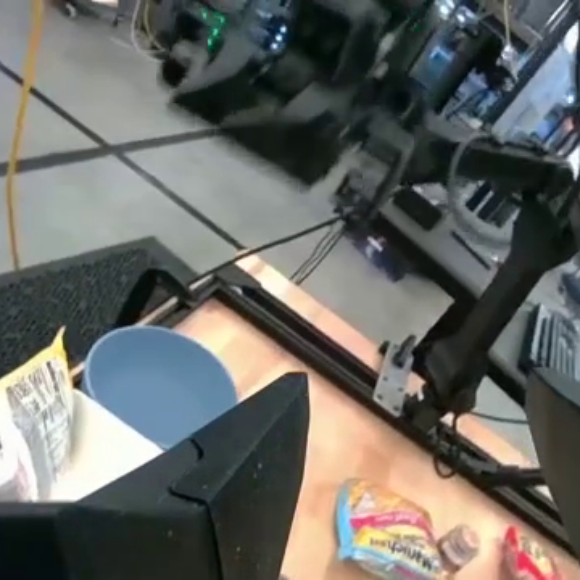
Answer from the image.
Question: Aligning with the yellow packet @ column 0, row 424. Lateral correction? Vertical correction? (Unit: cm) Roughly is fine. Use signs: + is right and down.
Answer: -24, 13

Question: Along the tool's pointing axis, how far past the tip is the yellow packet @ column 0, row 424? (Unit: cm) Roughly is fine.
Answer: 18

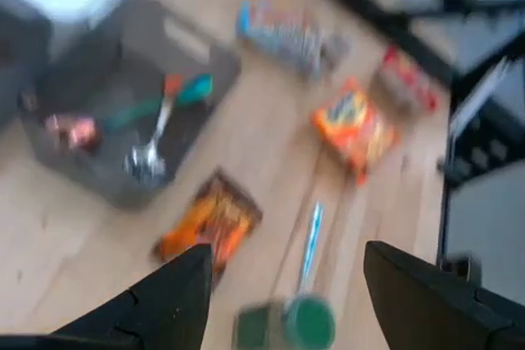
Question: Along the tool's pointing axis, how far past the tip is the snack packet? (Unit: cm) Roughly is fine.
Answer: 24

